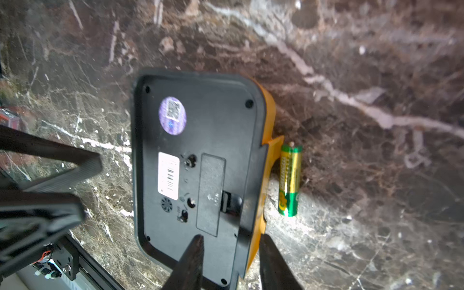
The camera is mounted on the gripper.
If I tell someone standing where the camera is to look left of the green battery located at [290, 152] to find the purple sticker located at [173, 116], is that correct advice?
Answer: Yes
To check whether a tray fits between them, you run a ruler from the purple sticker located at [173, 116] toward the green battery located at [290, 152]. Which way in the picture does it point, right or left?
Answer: Right
